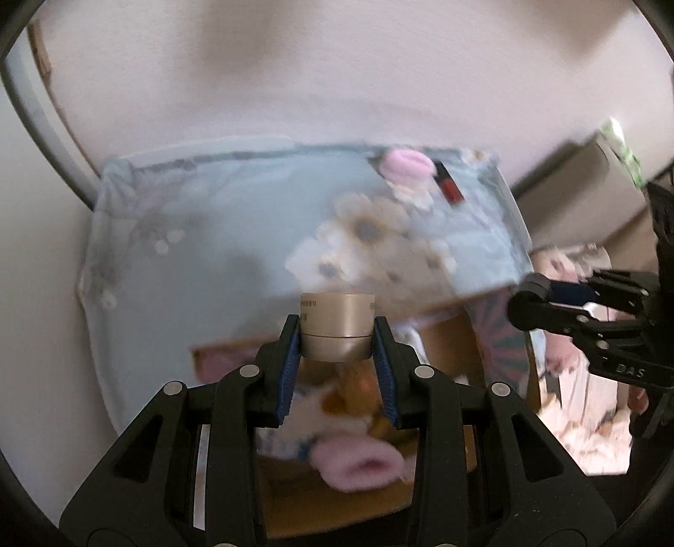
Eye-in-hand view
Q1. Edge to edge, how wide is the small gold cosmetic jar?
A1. 0.03 metres.

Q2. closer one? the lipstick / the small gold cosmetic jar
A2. The small gold cosmetic jar.

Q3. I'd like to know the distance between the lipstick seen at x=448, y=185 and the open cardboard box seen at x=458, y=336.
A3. 0.25 metres.

